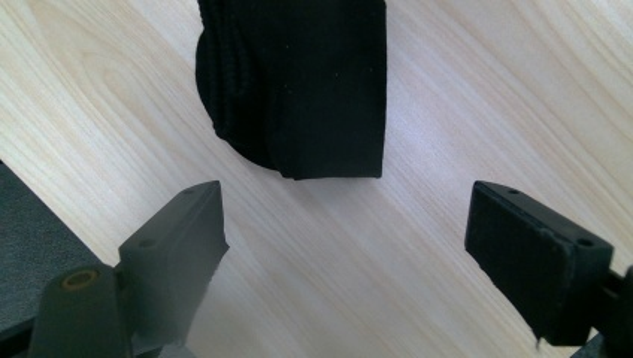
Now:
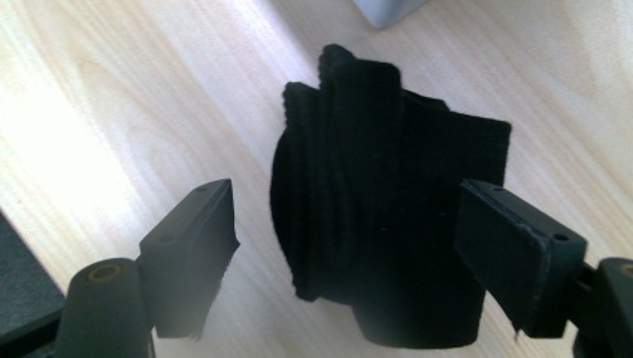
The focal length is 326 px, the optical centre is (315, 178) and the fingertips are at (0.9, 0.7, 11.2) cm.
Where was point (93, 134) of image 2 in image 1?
[51, 64]
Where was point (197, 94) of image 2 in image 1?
[136, 18]
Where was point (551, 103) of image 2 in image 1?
out of view
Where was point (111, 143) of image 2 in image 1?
[68, 70]
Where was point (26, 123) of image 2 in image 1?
out of view
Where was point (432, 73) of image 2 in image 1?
out of view
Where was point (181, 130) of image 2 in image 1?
[126, 50]
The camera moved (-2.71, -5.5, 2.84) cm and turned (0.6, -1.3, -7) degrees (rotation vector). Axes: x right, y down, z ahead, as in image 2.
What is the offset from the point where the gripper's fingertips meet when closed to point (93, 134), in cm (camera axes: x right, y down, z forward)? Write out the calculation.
Match in image 1: (51, 64)
Lens distortion: small
Without the rotation = (51, 64) rotated by (-0.6, 1.3, 7) degrees = (79, 40)
Parallax in y = 40 - 134 = -94 px
Pixels from centre = 40 - 178 = -138 px
Depth = (focal length * move down - pixels from centre * move ahead) / parallax = (326 * (-5.5) - (-138) * 2.84) / (-94) = (-1793 - (-391.92)) / (-94) = -1401.08 / (-94) = 14.9 cm
Right of the camera: about -10.3 cm
Down from the camera: about -2.0 cm
From the fingertips = (right, down, depth) - fingertips = (-10.3, -2.0, 14.9) - (0.9, 0.7, 11.2) = (-11.2, -2.7, 3.7) cm
Between the fingers? no
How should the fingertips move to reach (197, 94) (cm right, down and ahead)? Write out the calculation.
Match in image 1: (136, 18)
Lens distortion: small
Without the rotation = (136, 18) rotated by (-0.6, 1.3, 7) degrees = (167, 4)
Parallax in y = 4 - 94 = -90 px
Pixels from centre = 4 - 178 = -174 px
Depth = (focal length * move down - pixels from centre * move ahead) / parallax = (326 * (-5.5) - (-174) * 2.84) / (-90) = (-1793 - (-494.16)) / (-90) = -1298.84 / (-90) = 14.4 cm
Right of the camera = (x - centre x) * depth / focal length = (197 - 315) * 14.4 / 326 = -5.2 cm
Down from the camera = (y - centre y) * depth / focal length = (94 - 178) * 14.4 / 326 = -3.7 cm
From the fingertips = (right, down, depth) - fingertips = (-5.2, -3.7, 14.4) - (0.9, 0.7, 11.2) = (-6.1, -4.4, 3.2) cm
Between the fingers? no
